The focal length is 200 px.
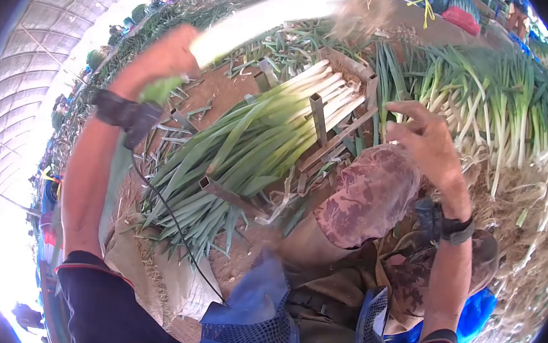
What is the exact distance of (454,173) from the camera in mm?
165

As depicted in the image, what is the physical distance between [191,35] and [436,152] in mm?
354

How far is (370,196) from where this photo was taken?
33.7 cm

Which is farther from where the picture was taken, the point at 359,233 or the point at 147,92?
the point at 359,233

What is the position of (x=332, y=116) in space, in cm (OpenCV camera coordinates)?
(22.9, -21.5, 73.7)

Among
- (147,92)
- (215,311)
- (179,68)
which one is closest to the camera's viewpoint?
(179,68)

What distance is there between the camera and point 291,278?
0.381 metres

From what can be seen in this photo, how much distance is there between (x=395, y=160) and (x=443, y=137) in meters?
0.147

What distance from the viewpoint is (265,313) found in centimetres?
25.9

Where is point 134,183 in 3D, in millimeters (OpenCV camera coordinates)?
(-1081, 87, 1272)

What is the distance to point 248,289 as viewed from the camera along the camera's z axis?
1.300 ft

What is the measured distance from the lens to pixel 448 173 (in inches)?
6.63

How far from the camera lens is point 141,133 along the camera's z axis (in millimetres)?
226

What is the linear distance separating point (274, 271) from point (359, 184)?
9.92 inches

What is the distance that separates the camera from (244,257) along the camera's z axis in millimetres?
837

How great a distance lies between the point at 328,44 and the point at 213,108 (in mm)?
875

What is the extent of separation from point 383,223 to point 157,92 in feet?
1.549

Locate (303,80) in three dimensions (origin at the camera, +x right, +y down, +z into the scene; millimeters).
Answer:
(120, -371, 746)

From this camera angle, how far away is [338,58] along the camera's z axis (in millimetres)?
700

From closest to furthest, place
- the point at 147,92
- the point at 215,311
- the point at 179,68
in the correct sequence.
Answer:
the point at 179,68
the point at 147,92
the point at 215,311

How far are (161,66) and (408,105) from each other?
0.319m
